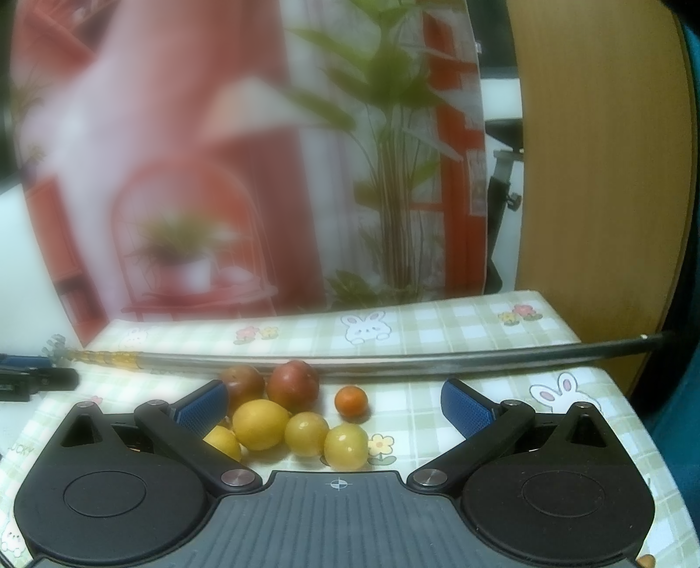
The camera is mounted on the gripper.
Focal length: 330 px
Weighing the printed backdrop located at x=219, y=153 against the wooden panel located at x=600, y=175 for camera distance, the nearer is the wooden panel.
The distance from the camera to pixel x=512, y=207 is 82.3 cm.
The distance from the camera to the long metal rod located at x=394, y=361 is 39.3 cm.
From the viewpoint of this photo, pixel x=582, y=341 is 44.6 cm away.
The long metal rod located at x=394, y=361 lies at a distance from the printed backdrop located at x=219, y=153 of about 53.5 cm.
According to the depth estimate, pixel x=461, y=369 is 37.8 cm from the camera.
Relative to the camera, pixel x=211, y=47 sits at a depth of 47.3 cm.
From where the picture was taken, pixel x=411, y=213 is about 66.1 cm away.
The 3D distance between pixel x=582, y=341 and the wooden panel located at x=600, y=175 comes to 27.7 cm.
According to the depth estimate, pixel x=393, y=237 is 69.0 cm from the camera.
